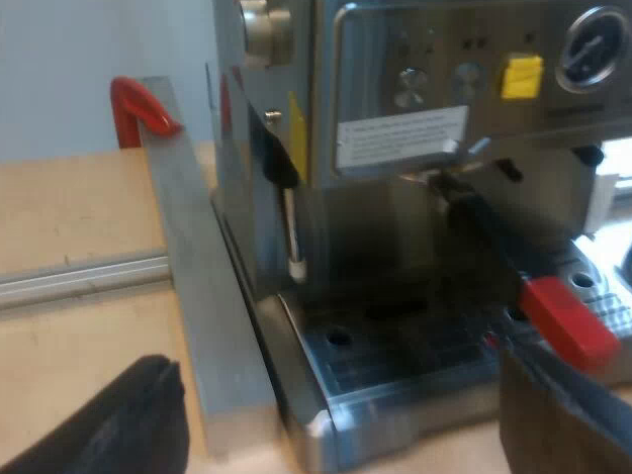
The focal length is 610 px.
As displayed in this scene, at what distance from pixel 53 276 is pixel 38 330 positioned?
5.1 centimetres

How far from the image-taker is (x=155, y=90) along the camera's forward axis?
0.755 m

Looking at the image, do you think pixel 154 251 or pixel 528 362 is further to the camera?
pixel 154 251

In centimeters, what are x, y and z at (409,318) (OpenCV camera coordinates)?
(7.3, 6.4, 47.8)

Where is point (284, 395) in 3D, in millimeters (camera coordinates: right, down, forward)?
(-22, 110, 424)

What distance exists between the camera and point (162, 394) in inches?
4.14

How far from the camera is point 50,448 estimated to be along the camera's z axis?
0.083 metres

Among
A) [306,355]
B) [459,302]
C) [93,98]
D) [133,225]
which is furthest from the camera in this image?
[93,98]

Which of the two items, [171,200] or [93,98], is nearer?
[171,200]

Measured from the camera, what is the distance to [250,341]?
0.461 m

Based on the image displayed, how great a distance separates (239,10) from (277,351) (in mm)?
241

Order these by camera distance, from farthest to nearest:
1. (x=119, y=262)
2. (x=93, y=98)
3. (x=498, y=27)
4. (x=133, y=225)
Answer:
(x=93, y=98) → (x=133, y=225) → (x=119, y=262) → (x=498, y=27)

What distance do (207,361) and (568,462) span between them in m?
0.378

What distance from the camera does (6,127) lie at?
0.769 m

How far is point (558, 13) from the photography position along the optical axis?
29.4 centimetres

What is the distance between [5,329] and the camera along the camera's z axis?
1.742 ft

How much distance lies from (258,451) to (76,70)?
1.759 feet

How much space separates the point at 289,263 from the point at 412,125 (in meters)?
0.202

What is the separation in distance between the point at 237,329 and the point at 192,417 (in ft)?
0.241

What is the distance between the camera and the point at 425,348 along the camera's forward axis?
454mm

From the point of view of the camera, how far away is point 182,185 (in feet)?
2.063

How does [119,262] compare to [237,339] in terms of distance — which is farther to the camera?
[119,262]

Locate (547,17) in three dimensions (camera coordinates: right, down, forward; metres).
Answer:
(0.109, -0.103, 0.293)
